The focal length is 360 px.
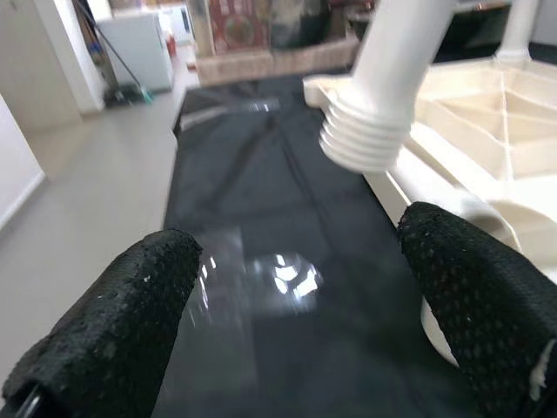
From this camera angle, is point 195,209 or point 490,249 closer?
point 490,249

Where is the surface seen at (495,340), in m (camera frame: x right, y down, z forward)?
(0.040, 0.025, 0.066)

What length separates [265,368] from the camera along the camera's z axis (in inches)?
8.59

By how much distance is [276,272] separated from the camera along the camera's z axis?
0.950 ft

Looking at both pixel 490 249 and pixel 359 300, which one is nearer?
pixel 490 249

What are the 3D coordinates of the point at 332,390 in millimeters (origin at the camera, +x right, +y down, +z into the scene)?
(29, 105, 203)

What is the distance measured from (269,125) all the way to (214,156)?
4.53 inches

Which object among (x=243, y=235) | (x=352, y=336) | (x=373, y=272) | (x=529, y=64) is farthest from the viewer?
(x=529, y=64)

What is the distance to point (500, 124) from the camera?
1.317 ft

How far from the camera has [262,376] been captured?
21.5 cm

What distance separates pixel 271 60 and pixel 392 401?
107.1 cm

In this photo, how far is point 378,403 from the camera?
19.4 centimetres

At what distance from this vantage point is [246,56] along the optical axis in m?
1.094

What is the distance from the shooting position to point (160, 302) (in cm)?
7.4

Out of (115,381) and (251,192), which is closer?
(115,381)

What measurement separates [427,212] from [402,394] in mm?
148

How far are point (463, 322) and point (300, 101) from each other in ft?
2.001

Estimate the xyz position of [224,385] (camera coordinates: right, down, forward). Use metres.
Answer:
(-0.035, 0.106, 0.212)

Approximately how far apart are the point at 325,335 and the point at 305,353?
19 mm

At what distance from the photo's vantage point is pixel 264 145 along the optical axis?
50.0cm

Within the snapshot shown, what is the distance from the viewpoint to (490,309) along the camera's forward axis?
0.219 feet

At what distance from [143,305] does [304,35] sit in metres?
1.167

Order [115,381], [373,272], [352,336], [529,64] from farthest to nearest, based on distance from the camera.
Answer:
[529,64] > [373,272] > [352,336] > [115,381]
